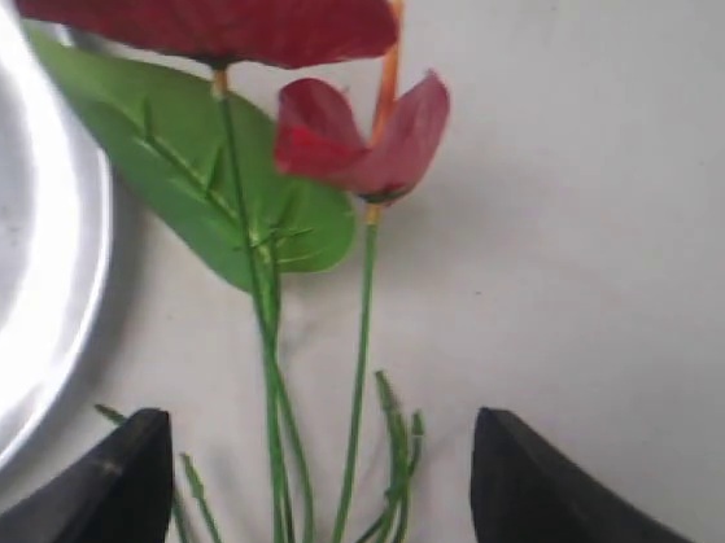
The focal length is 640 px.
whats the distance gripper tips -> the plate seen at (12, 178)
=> 0.160 m.
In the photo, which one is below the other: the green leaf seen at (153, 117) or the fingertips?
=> The fingertips.
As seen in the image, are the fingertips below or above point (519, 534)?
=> Above.
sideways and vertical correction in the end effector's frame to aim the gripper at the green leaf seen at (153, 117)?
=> 0.048 m to the left, then 0.053 m up.
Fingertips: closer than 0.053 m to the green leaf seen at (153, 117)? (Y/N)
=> N.
